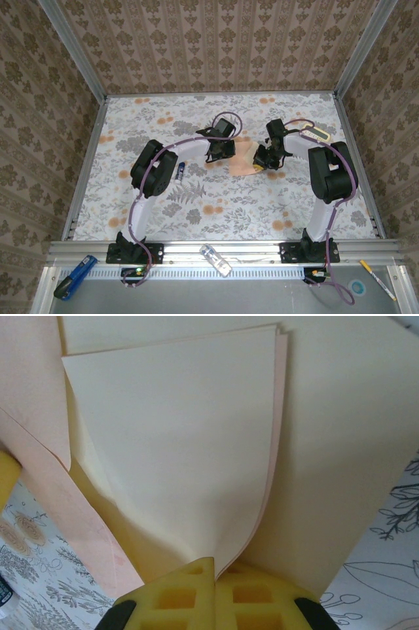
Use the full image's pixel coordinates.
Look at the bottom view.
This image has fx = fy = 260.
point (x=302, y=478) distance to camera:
7.0 centimeters.
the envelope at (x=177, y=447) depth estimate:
8.3 centimeters.
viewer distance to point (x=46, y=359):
9.1 centimeters.
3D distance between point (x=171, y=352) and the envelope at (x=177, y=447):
2.8 centimeters.
